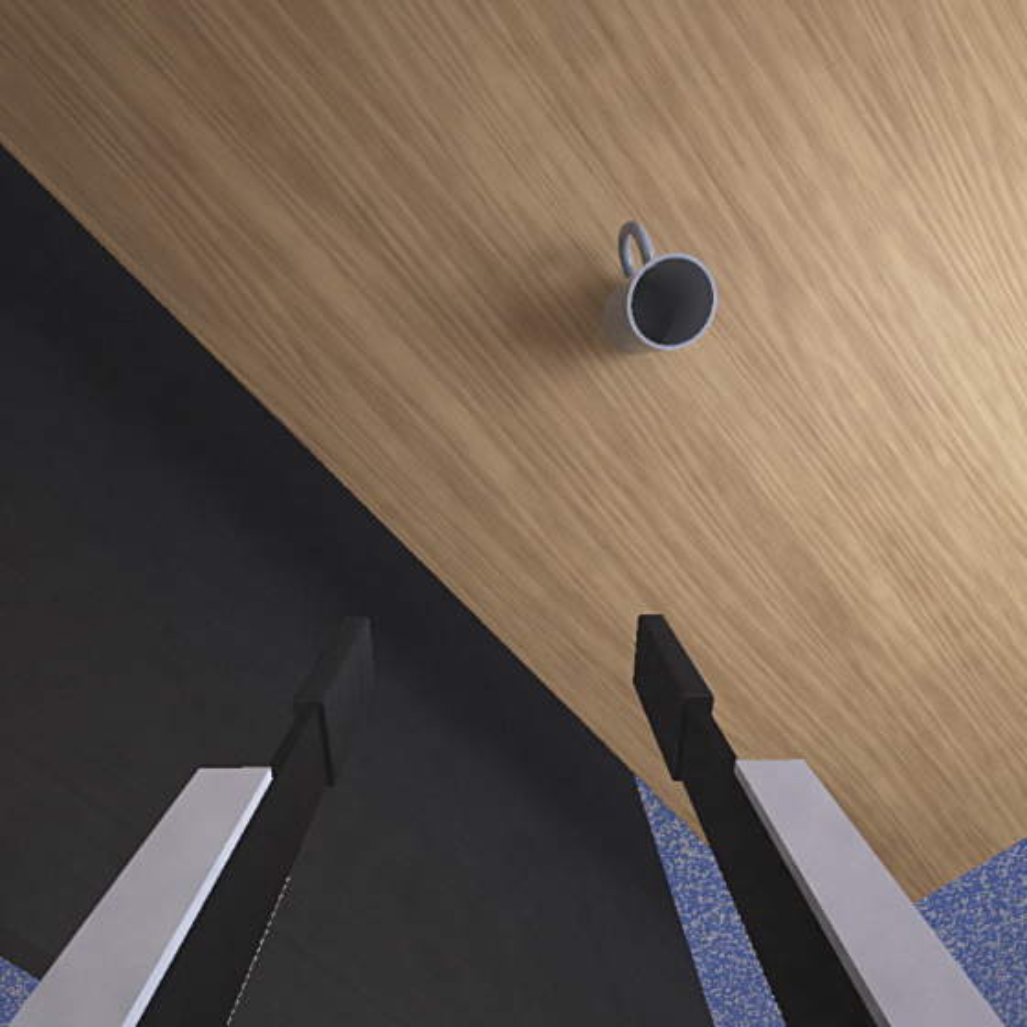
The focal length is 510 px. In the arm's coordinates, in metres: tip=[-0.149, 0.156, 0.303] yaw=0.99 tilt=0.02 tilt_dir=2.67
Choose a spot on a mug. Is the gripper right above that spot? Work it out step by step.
Mug: pixel (657, 298)
Where the gripper would land: (504, 462)
Offset right in the image ≈ 0.141 m
Offset up in the image ≈ 0.152 m
Image right, in the arm's axes = (cos(yaw), sin(yaw)) = (cos(0.99), sin(0.99)) = (0.549, 0.836)
Image up, in the arm's axes = (-sin(yaw), cos(yaw)) = (-0.836, 0.549)
Move = offset right * image right + offset up * image up = 0.141 * (0.549, 0.836) + 0.152 * (-0.836, 0.549) = (-0.050, 0.201) m
New position = tip + move = (-0.149, 0.156) + (-0.050, 0.201) = (-0.199, 0.357) m
Distance to move = sqrt((-0.050)^2 + 0.201^2) = 0.207 m
Lined up (within 0.02 m)? 0.207 >= 0.02, so no
